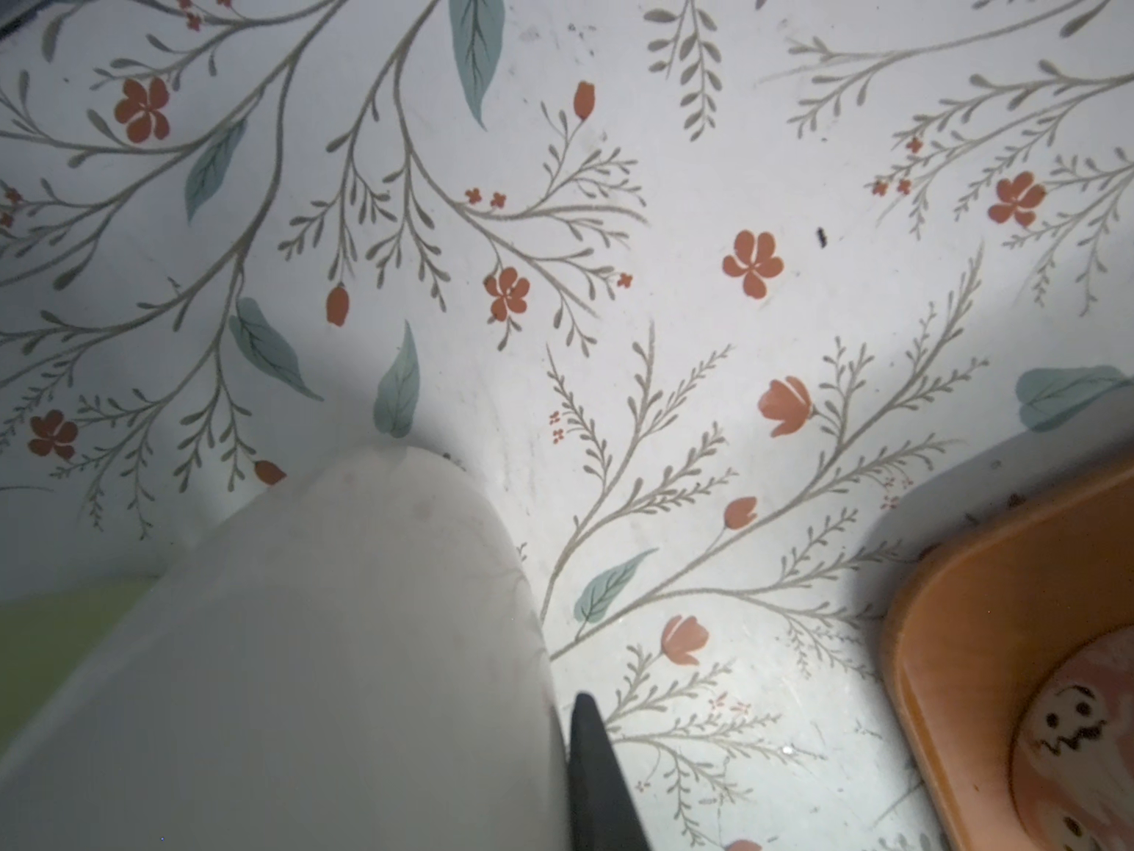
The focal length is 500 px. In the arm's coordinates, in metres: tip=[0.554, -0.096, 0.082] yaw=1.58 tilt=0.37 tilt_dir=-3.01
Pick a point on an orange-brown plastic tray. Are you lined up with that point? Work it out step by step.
Orange-brown plastic tray: pixel (1132, 546)
Where the gripper would land: (551, 593)
Gap right in the image ~ 0.173 m
Gap up in the image ~ 0.015 m
Image right, in the arm's axes = (cos(yaw), sin(yaw)) = (cos(1.58), sin(1.58)) = (-0.009, 1.000)
Image up, in the arm's axes = (-sin(yaw), cos(yaw)) = (-1.000, -0.009)
Move = gap right * image right + gap up * image up = 0.173 * (-0.009, 1.000) + 0.015 * (-1.000, -0.009) = (-0.017, 0.173) m
Target = tip + move = (0.554, -0.096) + (-0.017, 0.173) = (0.537, 0.077) m
Distance to move = sqrt((-0.017)**2 + 0.173**2) = 0.174 m
Lined up (within 0.02 m)? 0.174 >= 0.02, so no
